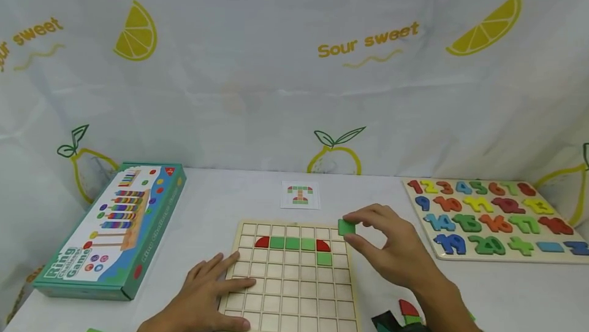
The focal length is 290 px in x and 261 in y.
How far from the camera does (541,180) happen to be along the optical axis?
714mm

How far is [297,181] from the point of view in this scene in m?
0.701

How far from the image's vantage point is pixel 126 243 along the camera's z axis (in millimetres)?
493

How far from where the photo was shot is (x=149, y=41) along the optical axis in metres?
0.463

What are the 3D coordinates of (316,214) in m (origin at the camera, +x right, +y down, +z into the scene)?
(0.045, 0.112, 0.620)

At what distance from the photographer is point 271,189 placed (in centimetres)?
67.3

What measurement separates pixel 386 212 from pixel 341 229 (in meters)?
0.067

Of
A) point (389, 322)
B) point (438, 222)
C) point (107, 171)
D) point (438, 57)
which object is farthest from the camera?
point (107, 171)

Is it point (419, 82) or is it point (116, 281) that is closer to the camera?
point (116, 281)

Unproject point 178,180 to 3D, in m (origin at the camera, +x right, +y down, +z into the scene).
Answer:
(-0.263, 0.037, 0.636)

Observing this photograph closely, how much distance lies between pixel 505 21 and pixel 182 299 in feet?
2.393

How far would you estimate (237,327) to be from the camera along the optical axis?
43.7 centimetres

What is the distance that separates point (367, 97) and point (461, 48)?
0.185 metres

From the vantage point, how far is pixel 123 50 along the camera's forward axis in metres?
0.483

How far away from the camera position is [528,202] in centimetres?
66.6

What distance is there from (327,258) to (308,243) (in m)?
0.046

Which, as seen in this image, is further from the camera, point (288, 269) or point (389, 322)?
point (288, 269)

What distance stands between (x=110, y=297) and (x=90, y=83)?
0.426 metres

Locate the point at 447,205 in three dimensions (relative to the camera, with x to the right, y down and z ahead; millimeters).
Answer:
(328, 93, 648)

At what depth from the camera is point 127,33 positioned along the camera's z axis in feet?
1.503

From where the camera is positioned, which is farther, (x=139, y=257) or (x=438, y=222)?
(x=438, y=222)

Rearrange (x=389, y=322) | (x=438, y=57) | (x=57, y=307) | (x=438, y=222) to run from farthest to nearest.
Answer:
1. (x=438, y=222)
2. (x=438, y=57)
3. (x=57, y=307)
4. (x=389, y=322)

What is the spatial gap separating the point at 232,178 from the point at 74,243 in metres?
0.333
